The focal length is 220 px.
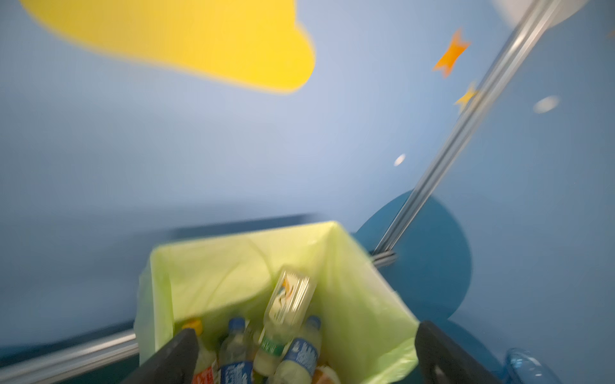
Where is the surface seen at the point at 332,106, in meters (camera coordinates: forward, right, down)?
(0.304, 0.041, -0.134)

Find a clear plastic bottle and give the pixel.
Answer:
(289, 299)

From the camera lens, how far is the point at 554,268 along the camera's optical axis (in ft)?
1.43

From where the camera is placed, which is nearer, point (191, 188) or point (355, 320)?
point (191, 188)

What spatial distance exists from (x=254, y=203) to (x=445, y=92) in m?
0.40

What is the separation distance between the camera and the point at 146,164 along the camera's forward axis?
23.4 centimetres

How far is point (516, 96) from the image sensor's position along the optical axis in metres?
0.46

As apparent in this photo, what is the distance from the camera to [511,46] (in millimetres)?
411

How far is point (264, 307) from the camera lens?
398 millimetres

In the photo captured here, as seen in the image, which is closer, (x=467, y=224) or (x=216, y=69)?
(x=216, y=69)

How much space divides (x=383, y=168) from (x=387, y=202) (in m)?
0.14

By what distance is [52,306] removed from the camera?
0.958 feet

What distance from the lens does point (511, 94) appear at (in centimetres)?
46.1

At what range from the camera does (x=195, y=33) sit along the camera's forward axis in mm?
186

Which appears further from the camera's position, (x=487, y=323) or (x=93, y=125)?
(x=487, y=323)

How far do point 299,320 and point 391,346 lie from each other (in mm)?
150

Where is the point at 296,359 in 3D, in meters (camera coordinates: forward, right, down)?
(0.345, -0.012, 0.227)

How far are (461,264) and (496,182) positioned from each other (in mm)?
211
